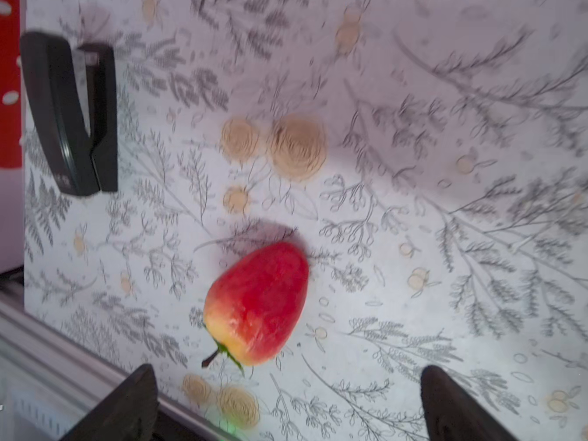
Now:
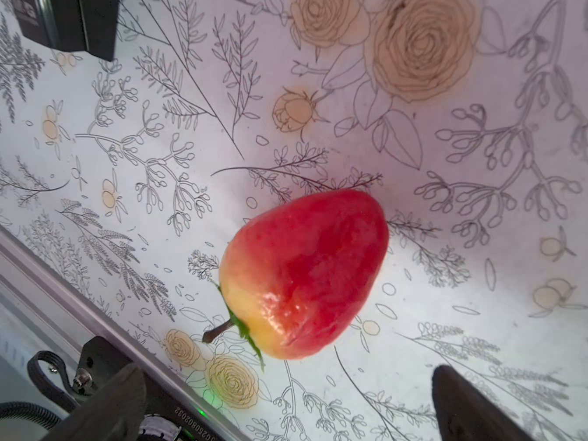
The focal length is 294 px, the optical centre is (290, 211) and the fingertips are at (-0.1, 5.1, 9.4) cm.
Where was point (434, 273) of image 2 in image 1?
[347, 283]
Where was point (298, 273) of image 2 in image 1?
[248, 302]
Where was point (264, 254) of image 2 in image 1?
[225, 295]
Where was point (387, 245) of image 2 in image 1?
[308, 271]
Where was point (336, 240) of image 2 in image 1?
[270, 275]
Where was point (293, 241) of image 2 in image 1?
[242, 282]
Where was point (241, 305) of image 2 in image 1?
[218, 332]
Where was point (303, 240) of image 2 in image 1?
[248, 280]
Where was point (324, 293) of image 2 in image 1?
[266, 311]
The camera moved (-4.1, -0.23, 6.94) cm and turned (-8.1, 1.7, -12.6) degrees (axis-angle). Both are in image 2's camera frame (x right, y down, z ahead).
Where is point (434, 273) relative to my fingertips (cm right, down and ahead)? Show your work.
Same point in image 1: (347, 283)
Lens distortion: small
Corrected for the turn = (347, 283) rotated by (8.1, -1.7, 12.6) degrees = (325, 250)
Disparity in x = 325 - 434 = -109 px
Pixels from centre = 325 - 290 = 35 px
Depth = (focal length · move right - pixels from centre · move ahead) / disparity = (294 · (-4.1) - 35 · 6.94) / (-109) = (-1205.4 - 242.9) / (-109) = -1448.3 / (-109) = 13.3 cm
Right of the camera ≈ 6.6 cm
Down from the camera ≈ 2.6 cm
From the fingertips = (right, down, depth) - fingertips = (6.6, 2.6, 13.3) - (-0.1, 5.1, 9.4) = (6.7, -2.5, 3.9) cm
Would the fingertips close on that exact spot? no
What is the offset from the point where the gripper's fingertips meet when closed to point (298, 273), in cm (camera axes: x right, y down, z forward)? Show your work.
Same point in image 1: (248, 302)
Lens distortion: small
Corrected for the turn = (248, 302) rotated by (8.1, -1.7, 12.6) degrees = (227, 247)
Disparity in x = 227 - 298 = -71 px
Pixels from centre = 227 - 290 = -63 px
Depth = (focal length · move right - pixels from centre · move ahead) / disparity = (294 · (-4.1) - (-63) · 6.94) / (-71) = (-1205.4 - (-437.22)) / (-71) = -768.18 / (-71) = 10.8 cm
Right of the camera ≈ 0.3 cm
Down from the camera ≈ 2.1 cm
From the fingertips = (right, down, depth) - fingertips = (0.3, 2.1, 10.8) - (-0.1, 5.1, 9.4) = (0.4, -3.0, 1.4) cm
Would the fingertips close on that exact spot? no
